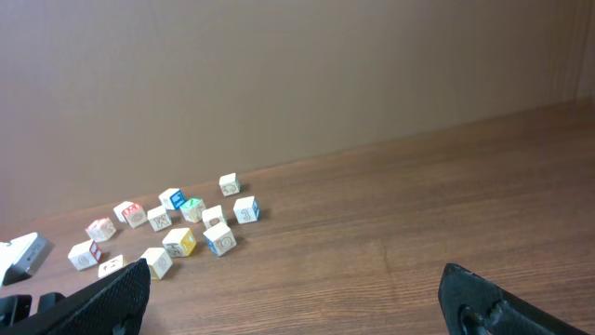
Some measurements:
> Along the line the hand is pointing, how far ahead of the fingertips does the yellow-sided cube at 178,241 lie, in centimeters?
Approximately 26.3 centimetres
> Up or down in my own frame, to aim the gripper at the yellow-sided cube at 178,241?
Down
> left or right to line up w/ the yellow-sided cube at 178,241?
Left
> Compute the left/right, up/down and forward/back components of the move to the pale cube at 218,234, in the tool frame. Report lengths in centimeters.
10.5 centimetres to the left; 18.0 centimetres down; 26.0 centimetres forward
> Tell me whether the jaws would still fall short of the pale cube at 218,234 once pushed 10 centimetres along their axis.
Yes
